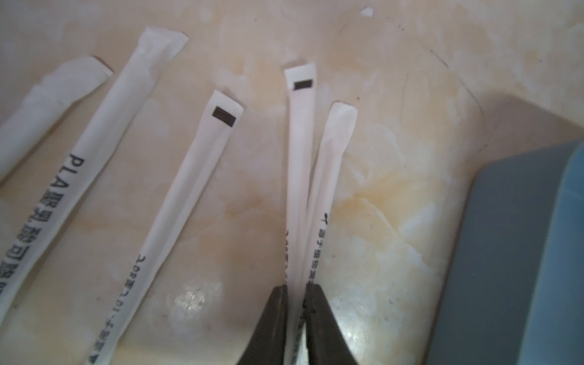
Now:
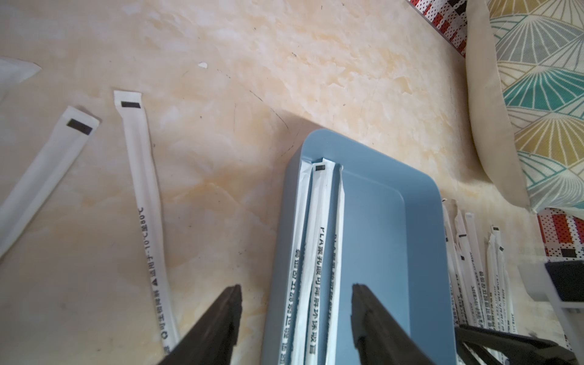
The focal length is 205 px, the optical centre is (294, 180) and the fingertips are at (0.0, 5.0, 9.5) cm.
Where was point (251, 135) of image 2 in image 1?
[424, 127]
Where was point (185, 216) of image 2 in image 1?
[328, 242]
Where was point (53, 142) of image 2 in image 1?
[200, 137]
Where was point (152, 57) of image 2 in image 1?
[304, 8]
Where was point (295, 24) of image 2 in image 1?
out of view
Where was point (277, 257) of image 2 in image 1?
[439, 316]
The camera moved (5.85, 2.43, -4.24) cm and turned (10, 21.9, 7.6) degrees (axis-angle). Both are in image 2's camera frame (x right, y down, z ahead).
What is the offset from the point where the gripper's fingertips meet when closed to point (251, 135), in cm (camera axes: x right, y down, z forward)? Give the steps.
In image 1: (424, 127)
Lens distortion: small
With the camera's turn undone = (424, 127) rotated by (-10, -21.9, -7.6) degrees = (325, 160)
Disparity in x = 325 − 251 = 74 px
Pixels from centre = 325 − 294 = 31 px
Depth = (focal length × move right − pixels from centre × move ahead) / disparity = (205 × 5.85 − 31 × (-4.24)) / 74 = (1199.25 − (-131.44)) / 74 = 1330.69 / 74 = 18.0 cm
Right of the camera ≈ -3.8 cm
Down from the camera ≈ -3.6 cm
Offset = (right, down, depth) − fingertips = (-3.8, -3.6, 18.0) − (0.0, 5.0, 9.5) = (-3.8, -8.6, 8.5) cm
Between the fingers? no
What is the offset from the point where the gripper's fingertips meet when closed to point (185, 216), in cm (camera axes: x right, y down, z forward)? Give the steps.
In image 1: (328, 242)
Lens distortion: small
With the camera's turn undone = (328, 242) rotated by (-10, -21.9, -7.6) degrees = (259, 284)
Disparity in x = 259 − 185 = 74 px
Pixels from centre = 259 − 294 = -35 px
Depth = (focal length × move right − pixels from centre × move ahead) / disparity = (205 × 5.85 − (-35) × (-4.24)) / 74 = (1199.25 − 148.4) / 74 = 1050.85 / 74 = 14.2 cm
Right of the camera = (x − centre x) × depth / focal length = (185 − 294) × 14.2 / 205 = -7.6 cm
Down from the camera = (y − centre y) × depth / focal length = (216 − 180) × 14.2 / 205 = 2.5 cm
Offset = (right, down, depth) − fingertips = (-7.6, 2.5, 14.2) − (0.0, 5.0, 9.5) = (-7.6, -2.5, 4.7) cm
Between the fingers? no
